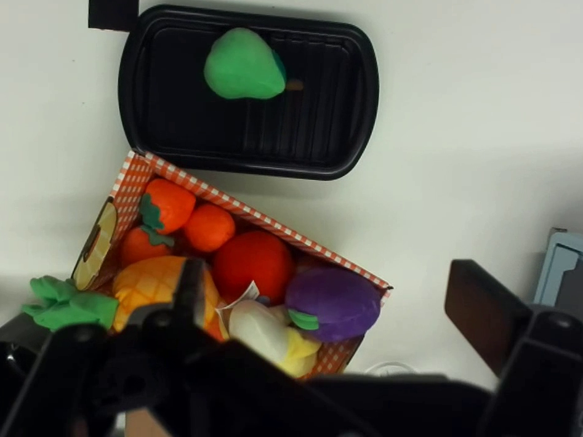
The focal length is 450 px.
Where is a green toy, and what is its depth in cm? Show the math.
Position in the image: (244, 68)
Endpoints: (215, 42), (270, 98)
Apparent size = sqrt((270 - 215)**2 + (98 - 42)**2) = 78 px
Actual size ~ 7.4 cm
Depth = focal length * actual size / apparent size = 450 * 7.4 / 78 = 42.7 cm
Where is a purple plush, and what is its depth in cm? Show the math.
Position in the image: (332, 299)
Endpoints: (285, 304), (379, 304)
Apparent size = 379 - 285 = 94 px
Actual size ~ 8.3 cm
Depth = focal length * actual size / apparent size = 450 * 8.3 / 94 = 39.7 cm
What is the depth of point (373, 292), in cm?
40.0
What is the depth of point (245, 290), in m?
0.410
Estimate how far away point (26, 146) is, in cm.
47.8
